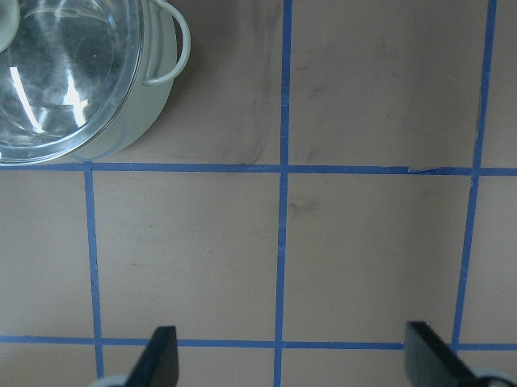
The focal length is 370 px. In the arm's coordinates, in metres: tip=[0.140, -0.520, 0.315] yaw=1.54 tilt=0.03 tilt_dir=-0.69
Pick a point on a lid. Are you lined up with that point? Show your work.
Lid: pixel (69, 62)
Where the gripper would land: (275, 210)
Offset right in the image ≈ -0.208 m
Offset up in the image ≈ 0.170 m
Image right, in the arm's axes = (cos(yaw), sin(yaw)) = (cos(1.54), sin(1.54)) = (0.031, 1.000)
Image up, in the arm's axes = (-sin(yaw), cos(yaw)) = (-1.000, 0.031)
Move = offset right × image right + offset up × image up = -0.208 × (0.031, 1.000) + 0.170 × (-1.000, 0.031) = (-0.176, -0.203) m
Goal = tip + move = (0.140, -0.520) + (-0.176, -0.203) = (-0.036, -0.723) m
Length of the move = √((-0.176)² + (-0.203)²) = 0.269 m
Lined up (within 0.02 m)? 0.269 ≥ 0.02, so no
